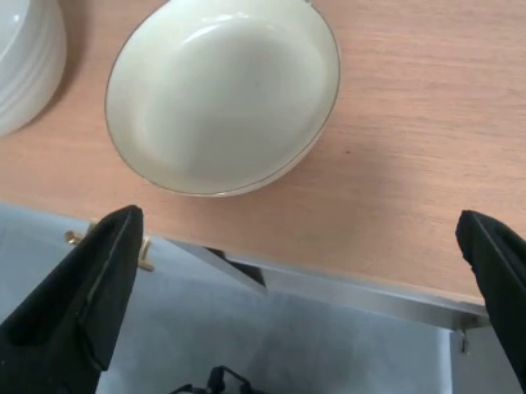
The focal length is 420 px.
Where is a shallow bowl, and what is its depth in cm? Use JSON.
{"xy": [223, 90], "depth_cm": 24.6}
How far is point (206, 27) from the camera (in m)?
0.261
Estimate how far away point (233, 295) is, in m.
1.034
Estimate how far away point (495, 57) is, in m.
0.215
